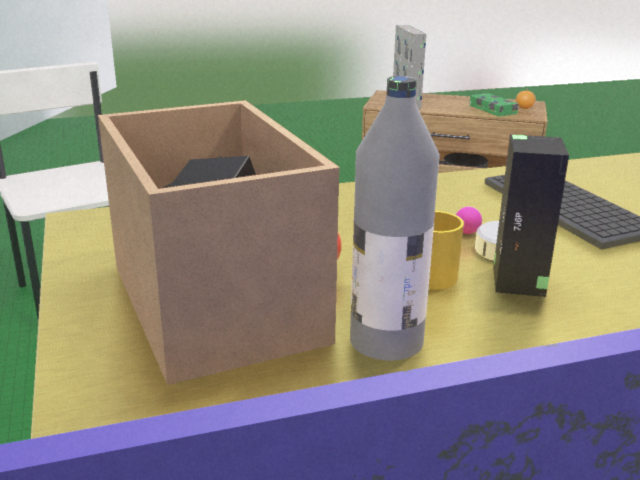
Prompt: Okay, the box at [529, 214] versus the bottle at [393, 228]: which one's closer to the camera?
Response: the bottle

Prompt: Okay, the spot at [309, 126] versus the ball at [470, 219]: which one's closer to the camera?
Response: the ball at [470, 219]

Prompt: Okay, the spot at [58, 364] versus the spot at [1, 329]: which one's closer to the camera?
Response: the spot at [58, 364]

Prompt: Okay, the spot at [68, 422] versus the spot at [102, 427]: which one's closer to the camera?
Response: the spot at [102, 427]

